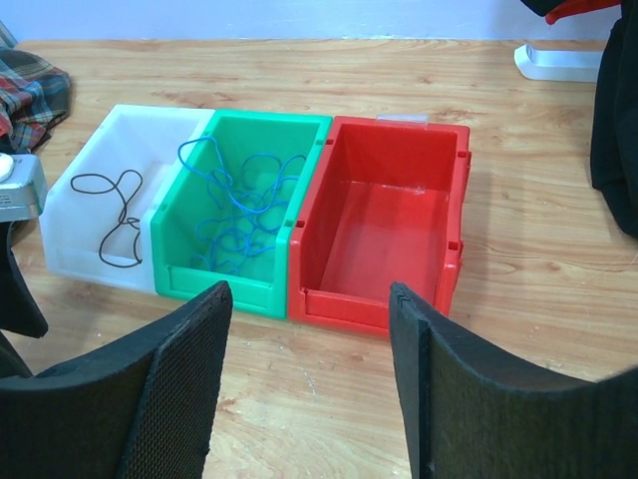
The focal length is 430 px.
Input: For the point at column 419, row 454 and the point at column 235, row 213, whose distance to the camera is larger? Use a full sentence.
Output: When the point at column 419, row 454 and the point at column 235, row 213 are compared by camera distance, the farther is the point at column 235, row 213.
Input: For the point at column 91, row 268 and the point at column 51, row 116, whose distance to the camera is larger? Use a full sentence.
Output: When the point at column 91, row 268 and the point at column 51, row 116 are compared by camera distance, the farther is the point at column 51, row 116.
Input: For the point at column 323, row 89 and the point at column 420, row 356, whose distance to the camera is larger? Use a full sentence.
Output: When the point at column 323, row 89 and the point at column 420, row 356 are compared by camera distance, the farther is the point at column 323, row 89.
